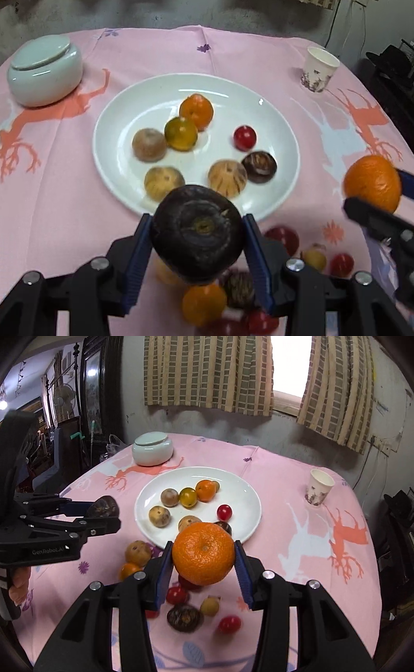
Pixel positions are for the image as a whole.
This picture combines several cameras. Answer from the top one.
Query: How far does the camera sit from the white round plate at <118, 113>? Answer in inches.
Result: It's roughly 11.7 in from the lens.
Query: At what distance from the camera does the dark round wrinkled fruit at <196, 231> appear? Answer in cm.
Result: The depth is 10.2 cm.
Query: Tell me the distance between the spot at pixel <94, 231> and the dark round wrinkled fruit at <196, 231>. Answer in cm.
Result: About 16.6 cm, straight-line.
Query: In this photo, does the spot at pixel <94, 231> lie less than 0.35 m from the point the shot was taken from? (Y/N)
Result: Y
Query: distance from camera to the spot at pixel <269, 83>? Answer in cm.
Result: It's roughly 42.8 cm from the lens.
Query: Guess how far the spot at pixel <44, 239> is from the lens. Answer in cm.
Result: 20.0 cm or so.
